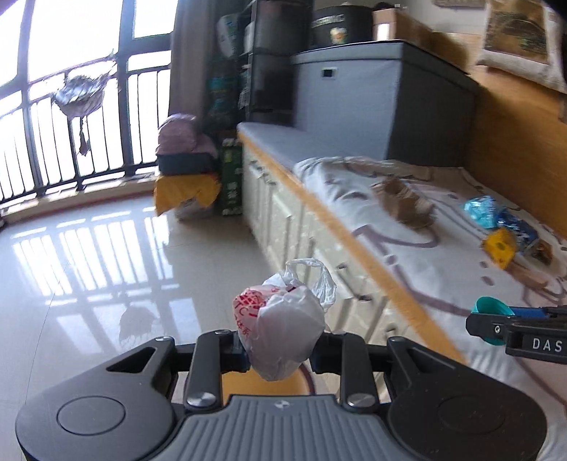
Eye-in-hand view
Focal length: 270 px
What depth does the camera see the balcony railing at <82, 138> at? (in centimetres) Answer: 100.8 cm
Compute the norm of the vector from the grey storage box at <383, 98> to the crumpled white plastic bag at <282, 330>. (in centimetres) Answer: 68.1 cm
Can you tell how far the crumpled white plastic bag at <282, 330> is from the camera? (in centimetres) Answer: 9.9 cm
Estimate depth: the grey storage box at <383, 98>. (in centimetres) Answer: 60.3 cm
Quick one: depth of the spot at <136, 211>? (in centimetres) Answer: 154.3 cm
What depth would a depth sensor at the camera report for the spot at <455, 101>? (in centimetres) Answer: 60.7 cm
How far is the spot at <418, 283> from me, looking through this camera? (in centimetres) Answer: 28.4 cm
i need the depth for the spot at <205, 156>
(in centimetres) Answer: 129.0 cm
